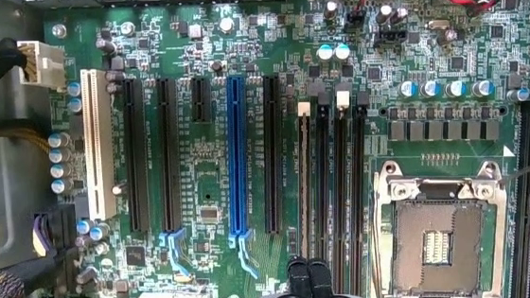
Does a 11 centimetres opening suffice to grasp the empty processor socket at [437, 241] across its width? True or false?
True.

Any idea how far the motherboard at [211, 181] is from the empty processor socket at [437, 241]?
13.8 centimetres.

